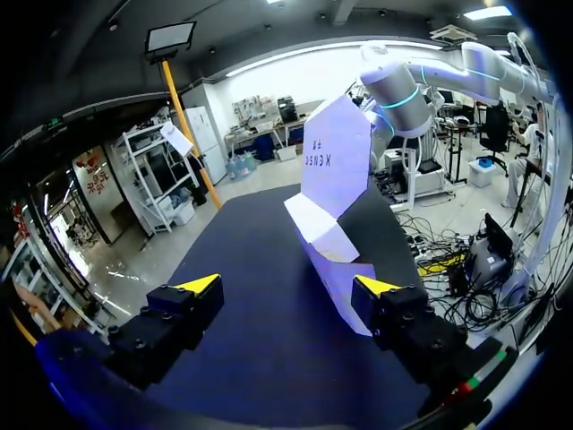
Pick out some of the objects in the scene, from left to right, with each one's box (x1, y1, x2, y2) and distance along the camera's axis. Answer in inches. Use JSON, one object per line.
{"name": "white metal shelf", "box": [114, 123, 199, 233], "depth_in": 100.1}
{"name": "white paper sheet", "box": [160, 122, 193, 157], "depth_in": 35.5}
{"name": "yellow pole", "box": [161, 60, 222, 210], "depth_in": 36.5}
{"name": "white storage bin", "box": [173, 201, 195, 226], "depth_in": 110.9}
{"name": "white refrigerator", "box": [185, 107, 227, 185], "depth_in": 152.4}
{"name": "white storage bin", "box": [277, 146, 296, 161], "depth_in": 158.7}

